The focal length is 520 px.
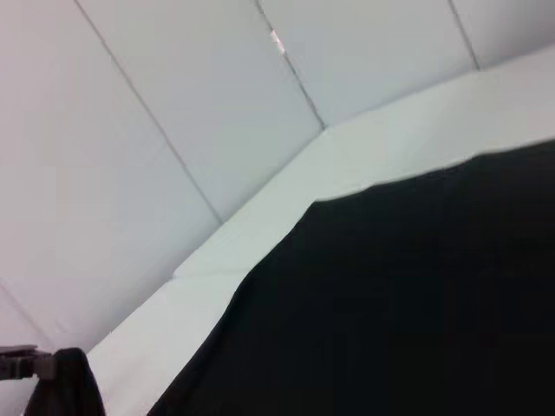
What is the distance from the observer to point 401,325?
0.477m

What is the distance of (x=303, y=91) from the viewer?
4.195ft

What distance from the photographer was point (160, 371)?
66.5 centimetres

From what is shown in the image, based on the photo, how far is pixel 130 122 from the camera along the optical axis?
1003 mm

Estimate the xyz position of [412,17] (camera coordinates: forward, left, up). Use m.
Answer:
(1.054, -0.257, 0.382)

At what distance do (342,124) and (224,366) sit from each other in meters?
0.808

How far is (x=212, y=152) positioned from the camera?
3.653ft

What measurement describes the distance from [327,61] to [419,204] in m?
0.635

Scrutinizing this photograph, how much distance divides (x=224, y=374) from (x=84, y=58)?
66.7cm

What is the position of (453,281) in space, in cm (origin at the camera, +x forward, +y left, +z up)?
(49.3, -16.0, -6.7)

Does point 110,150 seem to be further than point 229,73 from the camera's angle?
No

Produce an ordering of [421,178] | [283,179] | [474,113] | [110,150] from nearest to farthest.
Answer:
1. [421,178]
2. [474,113]
3. [110,150]
4. [283,179]

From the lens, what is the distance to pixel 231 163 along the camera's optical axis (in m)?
1.144

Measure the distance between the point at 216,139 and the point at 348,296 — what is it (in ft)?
2.101

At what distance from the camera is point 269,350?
0.559m

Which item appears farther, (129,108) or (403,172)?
(129,108)

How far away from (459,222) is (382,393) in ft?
0.785

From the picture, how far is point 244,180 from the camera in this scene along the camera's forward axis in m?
1.164

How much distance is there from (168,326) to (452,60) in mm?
753

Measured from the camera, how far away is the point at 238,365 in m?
0.565

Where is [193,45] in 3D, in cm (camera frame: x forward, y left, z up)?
(110.1, 18.6, 34.3)

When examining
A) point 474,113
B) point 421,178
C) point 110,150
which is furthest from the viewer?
point 110,150

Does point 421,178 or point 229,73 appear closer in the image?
point 421,178
